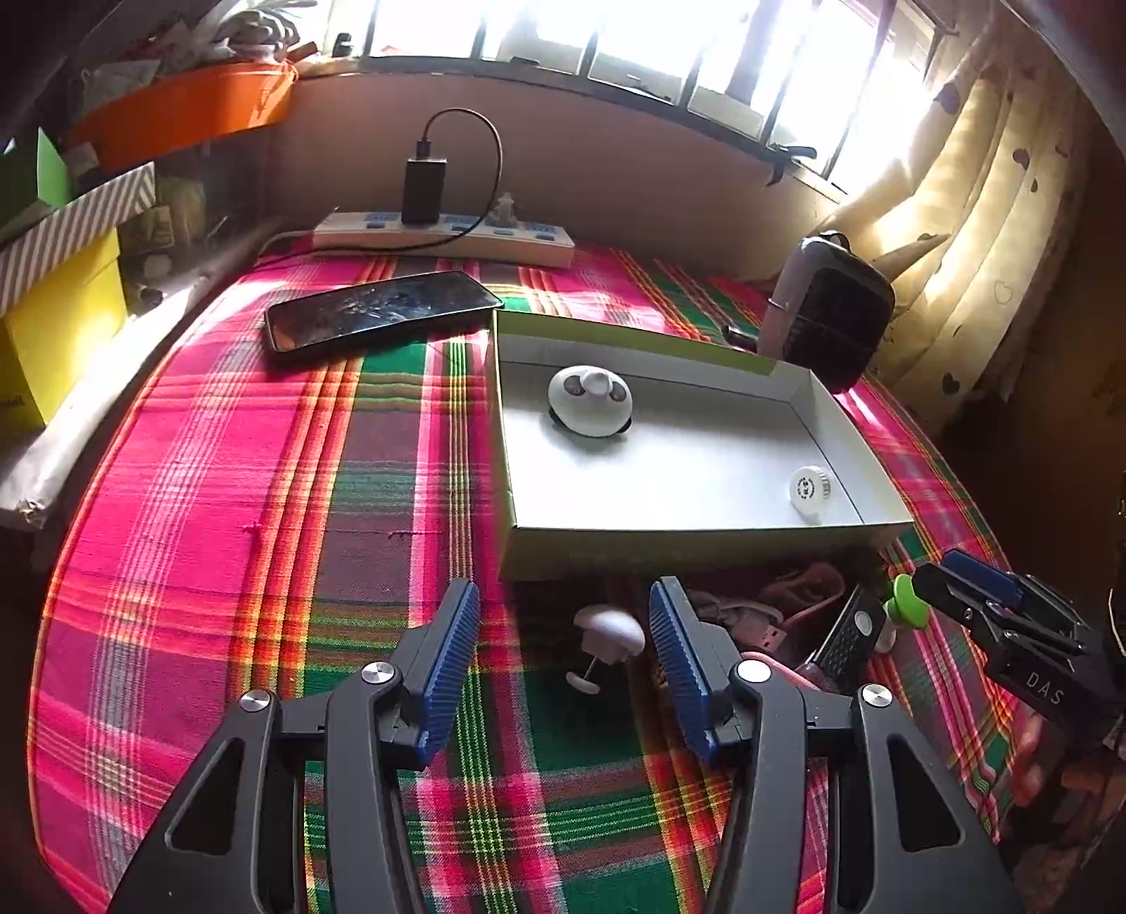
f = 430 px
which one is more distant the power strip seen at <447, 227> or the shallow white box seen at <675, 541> the power strip
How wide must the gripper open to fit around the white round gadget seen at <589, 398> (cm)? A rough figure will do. Just about 4cm.
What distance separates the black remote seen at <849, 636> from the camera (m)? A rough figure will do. Maybe 0.15m.
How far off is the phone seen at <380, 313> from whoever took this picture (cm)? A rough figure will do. Somewhere near 24cm.
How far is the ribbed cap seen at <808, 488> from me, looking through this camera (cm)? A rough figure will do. That's 22cm.
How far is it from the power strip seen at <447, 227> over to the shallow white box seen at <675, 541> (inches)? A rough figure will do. 14in
